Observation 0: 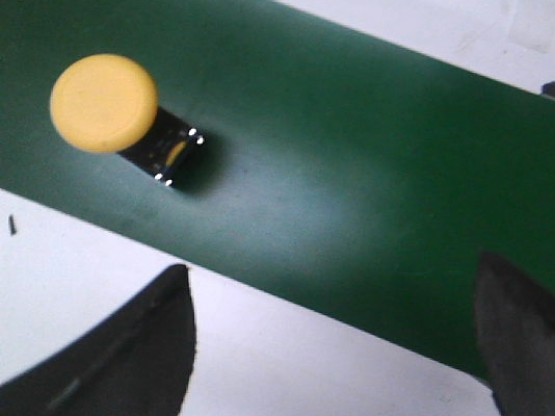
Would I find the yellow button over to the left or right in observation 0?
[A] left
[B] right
A

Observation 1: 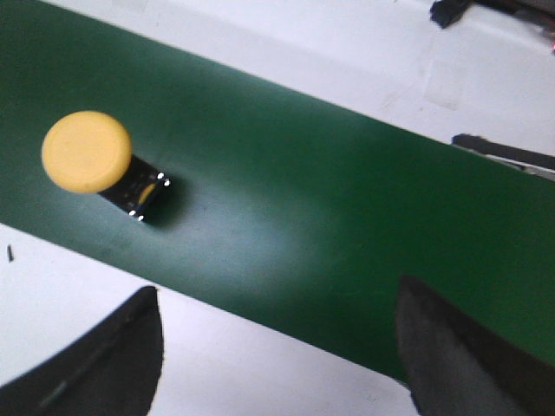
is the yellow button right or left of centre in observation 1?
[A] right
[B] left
B

